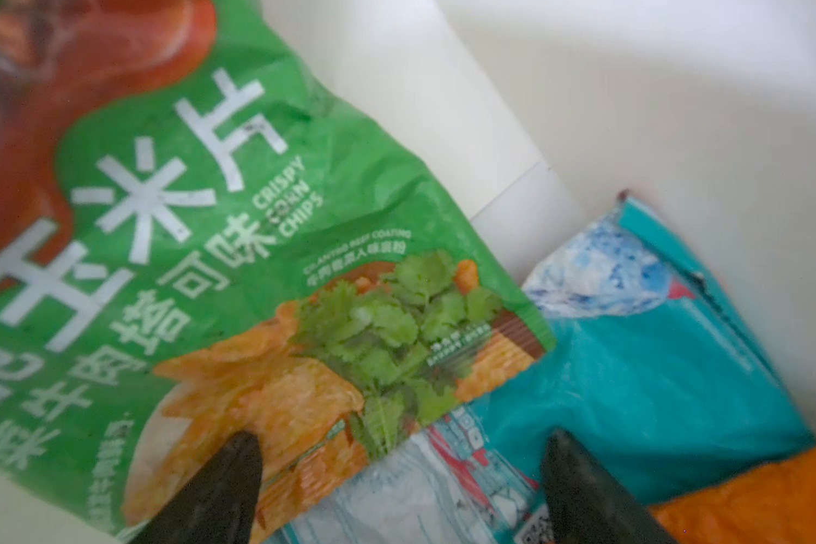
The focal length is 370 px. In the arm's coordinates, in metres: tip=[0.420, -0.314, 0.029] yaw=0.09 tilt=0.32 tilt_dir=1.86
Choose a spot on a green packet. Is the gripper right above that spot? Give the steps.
Green packet: at (178, 262)
Where the gripper would land: (401, 450)
Error right in the image ≈ -0.038 m
Error up in the image ≈ 0.052 m
Image right, in the arm's axes = (cos(yaw), sin(yaw)) = (cos(0.09), sin(0.09)) = (0.996, 0.090)
Image up, in the arm's axes = (-sin(yaw), cos(yaw)) = (-0.090, 0.996)
Move = error right × image right + error up × image up = -0.038 × (0.996, 0.090) + 0.052 × (-0.090, 0.996) = (-0.043, 0.048) m
Goal = tip + move = (0.420, -0.314) + (-0.043, 0.048) = (0.377, -0.266) m
Length of the move = √((-0.043)² + 0.048²) = 0.064 m
Lined up (within 0.02 m)? 0.064 ≥ 0.02, so no
